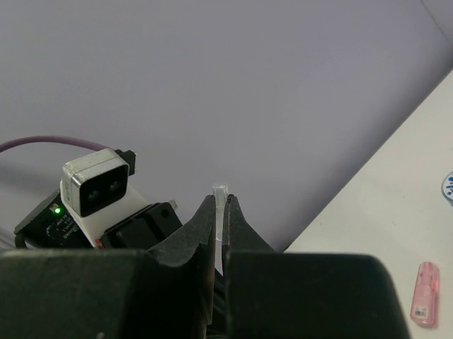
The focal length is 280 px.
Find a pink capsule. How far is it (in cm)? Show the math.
Position in the image: (423, 310)
Opposite edges: (422, 325), (431, 262)
Span in pixels = sqrt((431 - 422)**2 + (325 - 262)**2) = 64 px
Physical span ~ 8.5 cm
Depth = focal length * physical span / span in pixels = 280 * 8.5 / 64 = 37.2 cm
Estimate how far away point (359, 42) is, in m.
0.627
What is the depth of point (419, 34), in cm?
64.7
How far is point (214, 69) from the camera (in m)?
0.582
